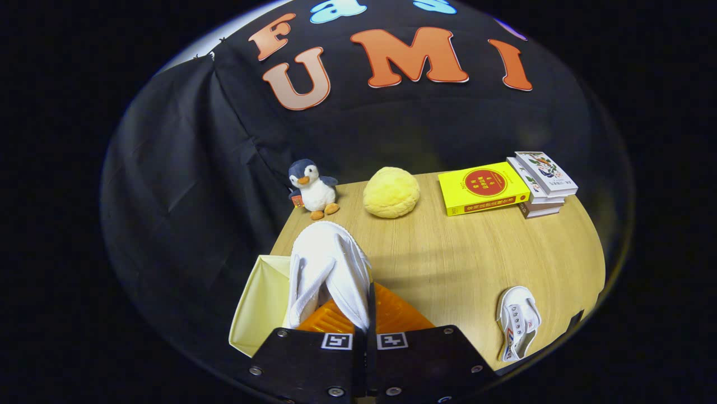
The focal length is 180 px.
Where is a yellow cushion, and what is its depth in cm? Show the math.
Location: (392, 192)
Endpoints: (368, 181), (414, 205)
Size in the image = √((414 − 368)² + (205 − 181)²) = 52 px
Physical size ≈ 14.9 cm
Depth = focal length × physical size ÷ size in the image = 180 × 14.9 ÷ 52 = 51.6 cm
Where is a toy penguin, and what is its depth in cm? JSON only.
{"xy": [317, 191], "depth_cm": 59.1}
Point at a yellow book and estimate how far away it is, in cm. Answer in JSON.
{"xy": [486, 187], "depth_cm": 44.4}
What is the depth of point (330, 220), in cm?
60.1
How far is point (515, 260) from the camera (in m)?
0.32
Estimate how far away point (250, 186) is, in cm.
81.5
